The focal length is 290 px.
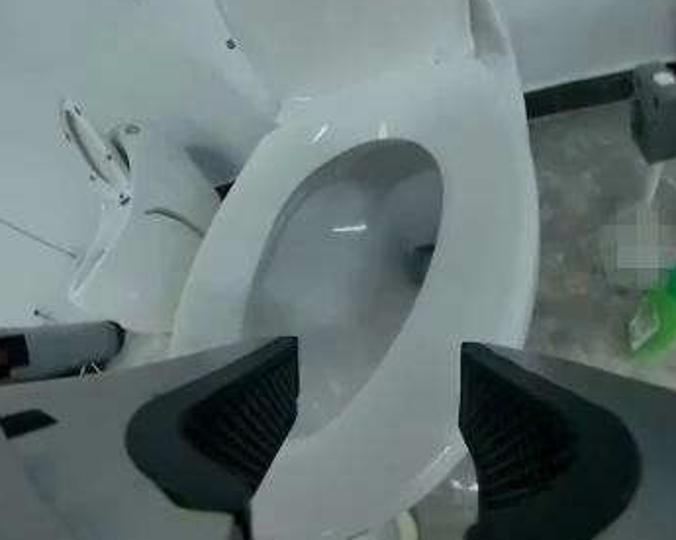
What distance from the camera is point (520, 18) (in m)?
0.425

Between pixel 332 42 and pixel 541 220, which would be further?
pixel 541 220

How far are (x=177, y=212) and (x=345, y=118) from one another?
80.7cm

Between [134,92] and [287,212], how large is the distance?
1.177 m

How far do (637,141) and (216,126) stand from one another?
4.022 feet

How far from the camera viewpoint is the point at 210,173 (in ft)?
4.334

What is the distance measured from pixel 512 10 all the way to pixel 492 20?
36.5cm

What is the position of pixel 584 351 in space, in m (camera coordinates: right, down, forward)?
(0.394, 0.155, 0.398)

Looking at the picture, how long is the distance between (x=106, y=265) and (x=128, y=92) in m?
0.756

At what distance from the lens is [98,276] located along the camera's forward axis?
78.8 cm

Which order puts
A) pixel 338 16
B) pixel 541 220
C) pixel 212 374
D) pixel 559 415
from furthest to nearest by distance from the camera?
pixel 541 220
pixel 338 16
pixel 212 374
pixel 559 415

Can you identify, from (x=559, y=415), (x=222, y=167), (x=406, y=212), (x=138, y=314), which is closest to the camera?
(x=559, y=415)

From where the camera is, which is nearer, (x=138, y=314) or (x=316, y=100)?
(x=316, y=100)

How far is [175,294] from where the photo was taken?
97.6 cm

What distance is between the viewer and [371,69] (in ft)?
1.116

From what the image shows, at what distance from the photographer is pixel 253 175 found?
0.382 m

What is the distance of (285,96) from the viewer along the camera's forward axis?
41.4cm

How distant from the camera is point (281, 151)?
379 mm

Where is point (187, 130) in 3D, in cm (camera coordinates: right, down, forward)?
(-64.9, -55.4, 108.9)

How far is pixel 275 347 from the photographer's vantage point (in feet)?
0.307

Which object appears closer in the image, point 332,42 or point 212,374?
point 212,374

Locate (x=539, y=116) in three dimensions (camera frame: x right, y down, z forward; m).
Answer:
(0.557, -0.402, 0.626)

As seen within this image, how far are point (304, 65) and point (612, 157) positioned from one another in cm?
68.8
